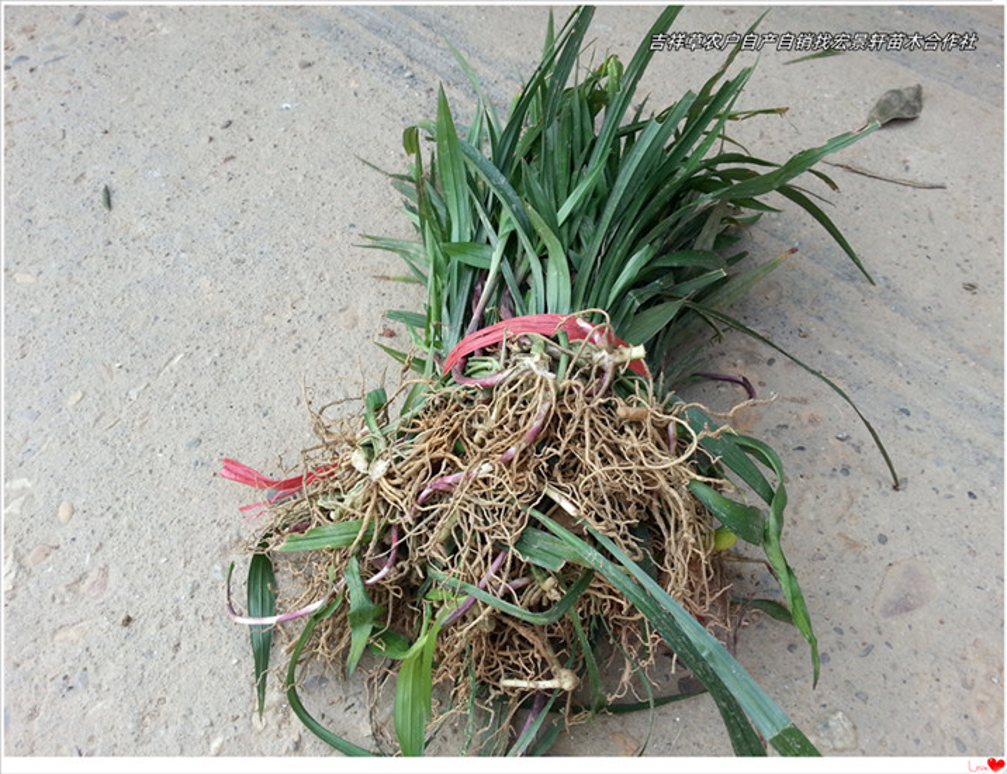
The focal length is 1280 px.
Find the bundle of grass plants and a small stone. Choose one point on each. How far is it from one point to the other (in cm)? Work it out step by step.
Bundle of grass plants: at (544, 431), depth ~ 58.7 cm
Small stone: at (905, 588), depth ~ 67.5 cm
Gap in the image plane ~ 21.1 cm
Depth gap = 67.5 - 58.7 = 8.8 cm
Total distance = sqrt(gap in the image plane**2 + depth gap**2) = sqrt(21.1**2 + 8.8**2) = 22.9 cm
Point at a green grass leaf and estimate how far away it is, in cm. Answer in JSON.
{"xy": [694, 650], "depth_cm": 53.9}
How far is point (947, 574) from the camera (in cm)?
68.3
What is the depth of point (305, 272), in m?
0.810
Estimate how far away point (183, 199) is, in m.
0.850
